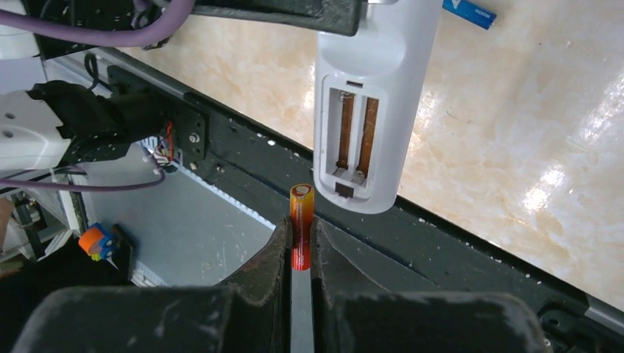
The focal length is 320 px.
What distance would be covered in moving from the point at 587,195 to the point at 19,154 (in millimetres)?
482

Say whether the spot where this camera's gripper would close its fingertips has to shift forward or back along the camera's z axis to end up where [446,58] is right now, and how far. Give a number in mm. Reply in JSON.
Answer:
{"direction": "forward", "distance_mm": 94}

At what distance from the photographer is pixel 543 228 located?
259 millimetres

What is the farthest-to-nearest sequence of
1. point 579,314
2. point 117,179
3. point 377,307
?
point 117,179
point 579,314
point 377,307

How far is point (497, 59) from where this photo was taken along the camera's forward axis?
0.23 m

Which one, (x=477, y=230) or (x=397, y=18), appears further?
(x=477, y=230)

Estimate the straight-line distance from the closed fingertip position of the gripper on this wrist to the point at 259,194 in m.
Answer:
0.27

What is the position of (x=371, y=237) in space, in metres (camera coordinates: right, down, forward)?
(0.065, 0.065, 0.351)

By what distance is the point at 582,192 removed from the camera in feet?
0.77

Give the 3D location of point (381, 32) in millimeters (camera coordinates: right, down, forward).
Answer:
(23, -48, 104)

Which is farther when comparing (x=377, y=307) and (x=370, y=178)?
(x=370, y=178)

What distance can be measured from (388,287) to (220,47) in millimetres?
329

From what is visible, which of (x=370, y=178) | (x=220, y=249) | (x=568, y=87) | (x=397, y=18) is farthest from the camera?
(x=220, y=249)

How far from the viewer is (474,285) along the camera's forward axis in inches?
12.21

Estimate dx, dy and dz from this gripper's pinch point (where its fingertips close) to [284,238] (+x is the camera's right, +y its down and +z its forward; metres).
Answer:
(-0.006, 0.000, -0.038)

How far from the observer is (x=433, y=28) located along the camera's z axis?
0.11 meters

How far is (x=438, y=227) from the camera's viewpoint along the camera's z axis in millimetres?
307

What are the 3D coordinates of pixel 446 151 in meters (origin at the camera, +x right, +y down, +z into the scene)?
(0.115, -0.023, 0.273)

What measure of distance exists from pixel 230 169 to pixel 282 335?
38.3 cm

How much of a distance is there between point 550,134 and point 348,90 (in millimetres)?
190

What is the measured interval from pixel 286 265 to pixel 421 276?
0.29 m

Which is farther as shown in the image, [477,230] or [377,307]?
[477,230]

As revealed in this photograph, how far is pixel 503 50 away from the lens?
222mm

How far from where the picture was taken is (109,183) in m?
0.64

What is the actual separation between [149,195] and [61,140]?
0.886ft

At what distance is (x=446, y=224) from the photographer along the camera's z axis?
0.30 m

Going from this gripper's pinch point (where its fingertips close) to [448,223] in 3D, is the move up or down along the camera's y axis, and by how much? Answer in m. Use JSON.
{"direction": "down", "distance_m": 0.023}
